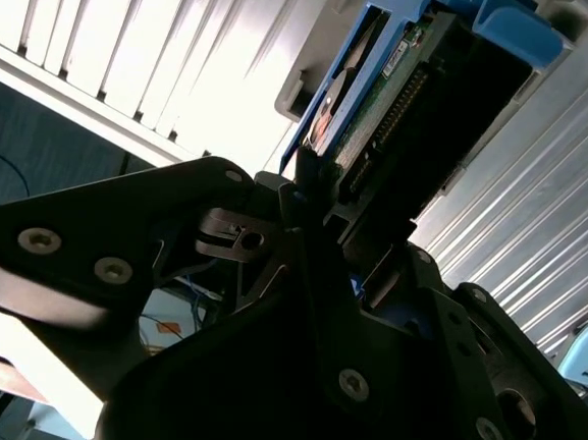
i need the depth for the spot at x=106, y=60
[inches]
16 inches
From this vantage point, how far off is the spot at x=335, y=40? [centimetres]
37 centimetres
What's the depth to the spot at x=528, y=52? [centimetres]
10 centimetres
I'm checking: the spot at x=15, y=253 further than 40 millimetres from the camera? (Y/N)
Y
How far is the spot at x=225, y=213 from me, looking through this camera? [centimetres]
11 centimetres
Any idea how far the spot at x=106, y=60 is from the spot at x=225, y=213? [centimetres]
36 centimetres
